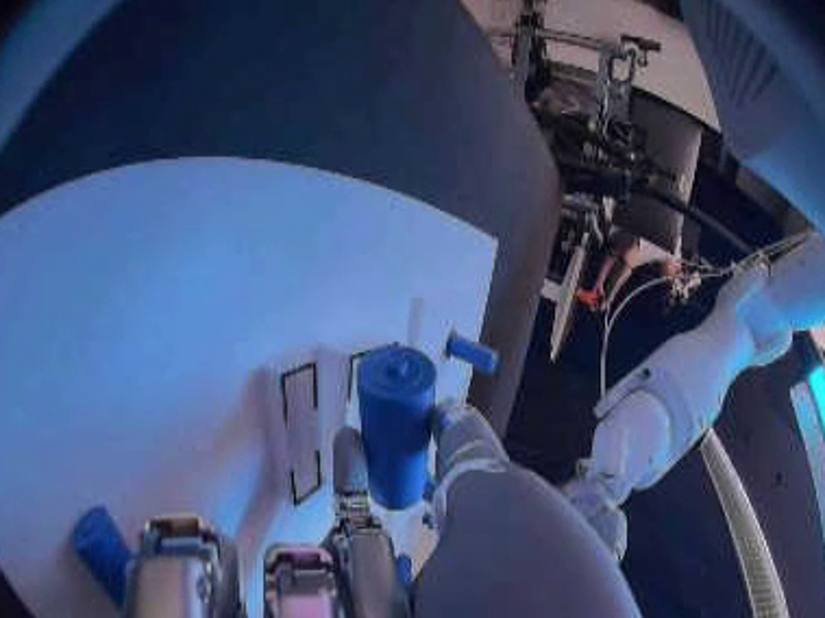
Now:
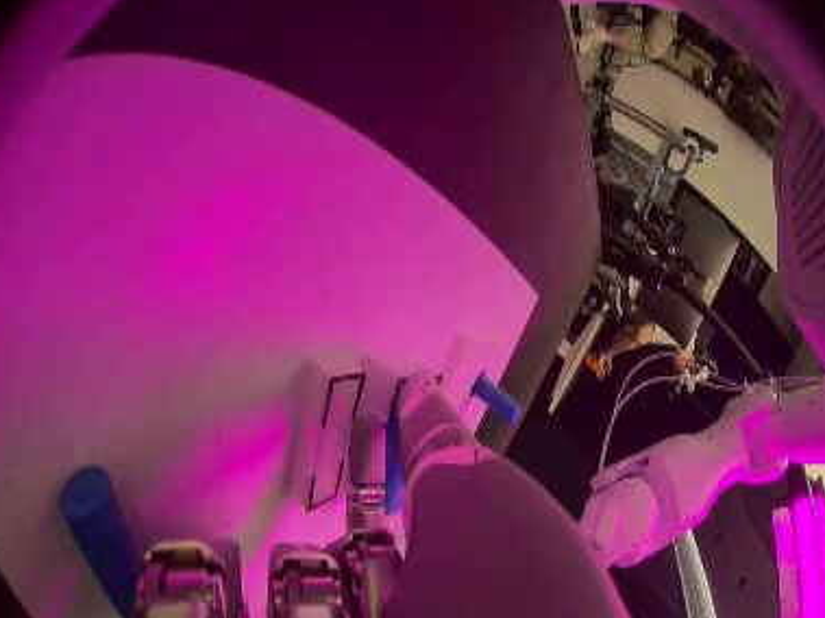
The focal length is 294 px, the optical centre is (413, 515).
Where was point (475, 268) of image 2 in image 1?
[415, 233]
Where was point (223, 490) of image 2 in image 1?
[213, 503]
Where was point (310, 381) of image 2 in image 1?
[271, 385]
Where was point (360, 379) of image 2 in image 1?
[312, 368]
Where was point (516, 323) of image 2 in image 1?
[481, 274]
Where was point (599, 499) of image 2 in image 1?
[606, 425]
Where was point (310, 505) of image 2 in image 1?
[295, 500]
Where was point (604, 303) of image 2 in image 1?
[583, 234]
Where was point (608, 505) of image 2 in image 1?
[616, 430]
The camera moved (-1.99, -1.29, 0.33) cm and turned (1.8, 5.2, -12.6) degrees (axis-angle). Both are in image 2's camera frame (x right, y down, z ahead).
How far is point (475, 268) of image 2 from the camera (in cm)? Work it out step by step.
In image 1: (415, 233)
Lens distortion: too large to triangulate
Estimated depth ≈ 15.0 cm
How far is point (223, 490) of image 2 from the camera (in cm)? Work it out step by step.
In image 1: (213, 503)
Lens distortion: too large to triangulate
Estimated depth ≈ 9.5 cm
